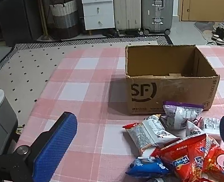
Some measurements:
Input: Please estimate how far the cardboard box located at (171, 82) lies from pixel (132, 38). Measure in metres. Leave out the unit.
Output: 2.02
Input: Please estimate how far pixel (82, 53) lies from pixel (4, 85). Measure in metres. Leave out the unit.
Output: 1.46
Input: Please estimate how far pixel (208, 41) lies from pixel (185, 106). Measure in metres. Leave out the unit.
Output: 2.21
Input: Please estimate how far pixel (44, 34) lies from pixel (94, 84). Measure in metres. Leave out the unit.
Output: 2.60
